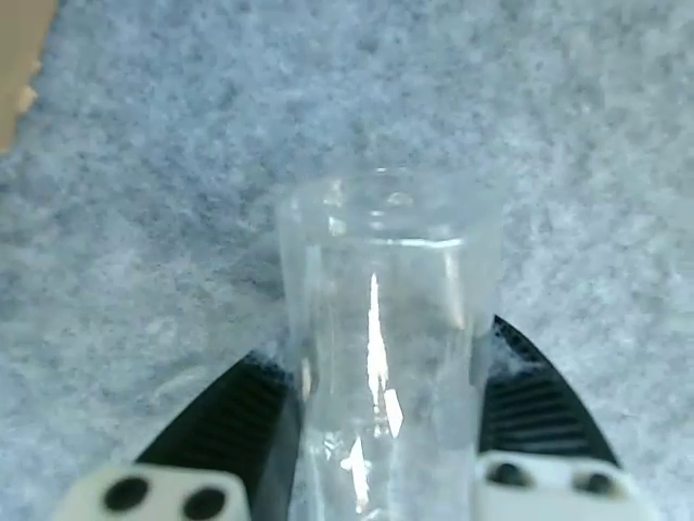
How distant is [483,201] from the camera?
111mm

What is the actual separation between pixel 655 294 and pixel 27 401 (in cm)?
16.5

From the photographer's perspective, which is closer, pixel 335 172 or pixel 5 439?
pixel 335 172

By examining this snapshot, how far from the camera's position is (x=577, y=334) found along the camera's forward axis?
0.13 metres

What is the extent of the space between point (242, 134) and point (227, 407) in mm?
57

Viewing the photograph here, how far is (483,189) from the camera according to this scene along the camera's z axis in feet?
0.36

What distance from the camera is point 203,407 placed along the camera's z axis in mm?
98

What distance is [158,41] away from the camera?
0.317 feet

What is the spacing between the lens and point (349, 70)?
0.10 metres

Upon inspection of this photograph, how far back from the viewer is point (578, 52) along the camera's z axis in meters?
0.10

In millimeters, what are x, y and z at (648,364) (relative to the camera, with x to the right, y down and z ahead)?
(82, 28, 134)

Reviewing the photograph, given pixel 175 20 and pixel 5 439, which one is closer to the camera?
pixel 175 20

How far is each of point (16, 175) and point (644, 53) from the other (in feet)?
0.44

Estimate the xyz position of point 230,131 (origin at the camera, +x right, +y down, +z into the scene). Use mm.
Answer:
(-25, -27, 104)

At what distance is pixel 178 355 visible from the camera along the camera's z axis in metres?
0.13

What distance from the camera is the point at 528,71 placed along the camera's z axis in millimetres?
102

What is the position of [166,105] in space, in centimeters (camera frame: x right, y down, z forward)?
(-3.7, -3.2, 10.1)

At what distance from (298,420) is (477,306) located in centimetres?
5.0

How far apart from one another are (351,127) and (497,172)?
3.4 cm

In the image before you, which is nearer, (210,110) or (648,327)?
(210,110)

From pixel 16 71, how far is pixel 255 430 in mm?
79
